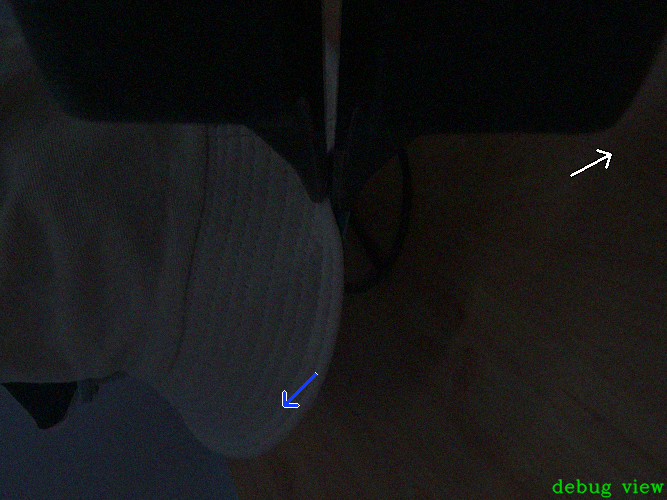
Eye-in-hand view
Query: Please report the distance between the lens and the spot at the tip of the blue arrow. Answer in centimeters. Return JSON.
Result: {"value_cm": 16.4}
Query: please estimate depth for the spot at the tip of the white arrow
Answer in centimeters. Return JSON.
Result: {"value_cm": 15.8}
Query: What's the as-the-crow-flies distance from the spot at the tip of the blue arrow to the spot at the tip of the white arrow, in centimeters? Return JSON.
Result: {"value_cm": 16.4}
